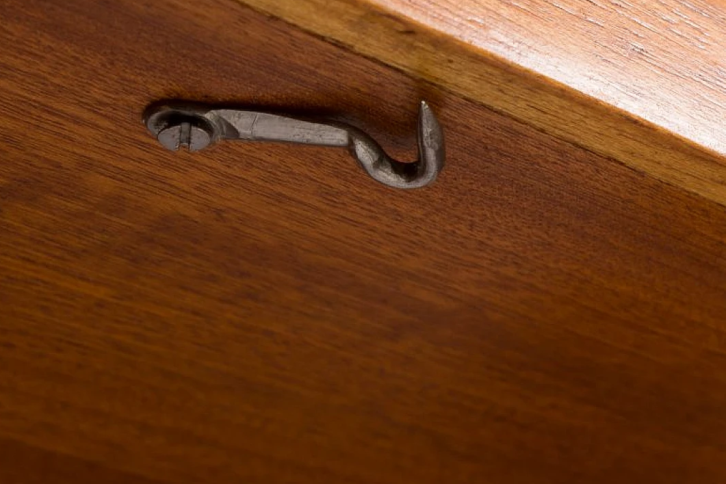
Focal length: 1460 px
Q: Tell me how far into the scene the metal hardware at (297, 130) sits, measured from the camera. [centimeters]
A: 19.5 centimeters
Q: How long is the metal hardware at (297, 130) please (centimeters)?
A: 4.0 centimeters
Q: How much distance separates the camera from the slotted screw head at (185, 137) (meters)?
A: 0.195 meters
